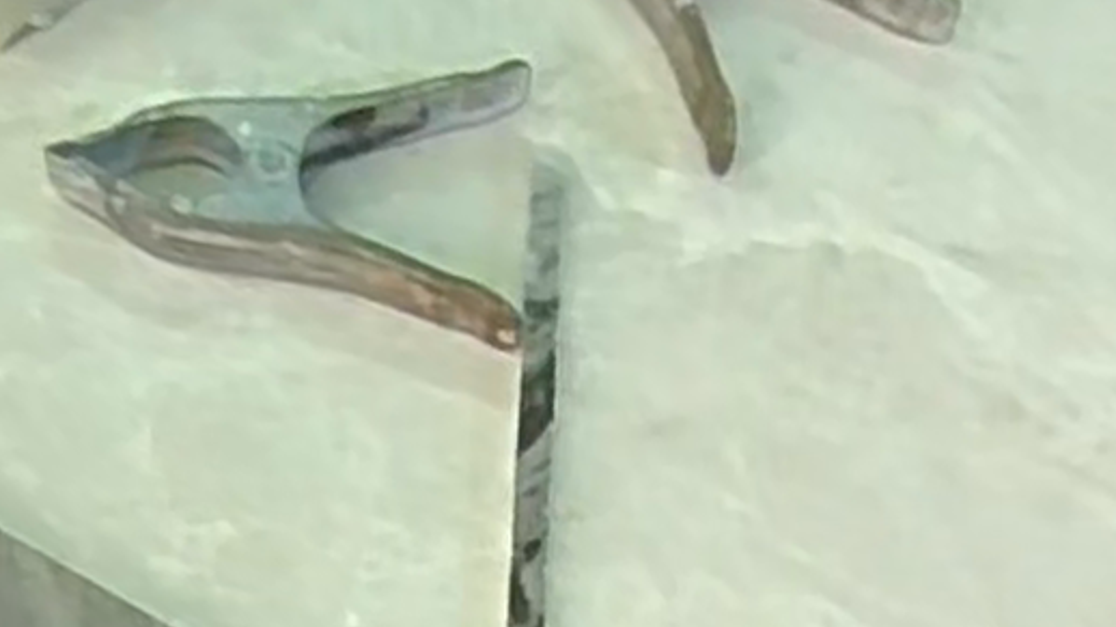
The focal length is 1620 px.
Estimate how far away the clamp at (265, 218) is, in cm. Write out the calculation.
Edges: (47, 151), (519, 345)
Real size ≈ 17.4 cm
Apparent size = √((519 - 47)² + (345 - 151)²) = 510 px
Depth = focal length × real size / apparent size = 1620 × 17.4 / 510 = 55.3 cm
